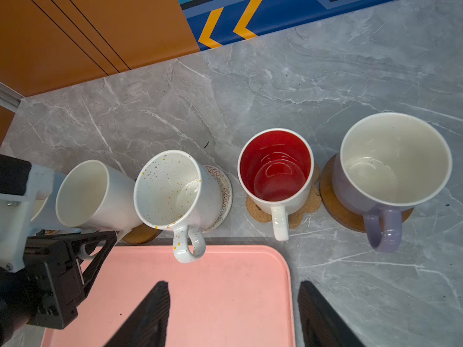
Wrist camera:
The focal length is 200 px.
Which way should I jog the tool to line it up with the lavender cup near (393, 163), left or right? Tell me briefly. Hmm, right.
Is the robot's tool lined up with the red-inside cup near (275, 169), allowing 3 centimeters of error? (Y/N) N
Sideways, where's the speckled cup near (170, 188) compared to the fingertips (cm)? Tell me briefly. 9.7 centimeters left, more or less.
Determine whether the brown coaster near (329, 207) is positioned to the right of the gripper in the frame. (Y/N) Y
How far to the left or right of where the gripper is pointing is the plain white cup near (88, 194) (cm)? Tell me briefly. About 20.9 centimeters left, I think.
Quick one: depth of the red-inside cup near (275, 169) (cm)? Answer in a sentence. Its depth is about 30.2 centimeters.
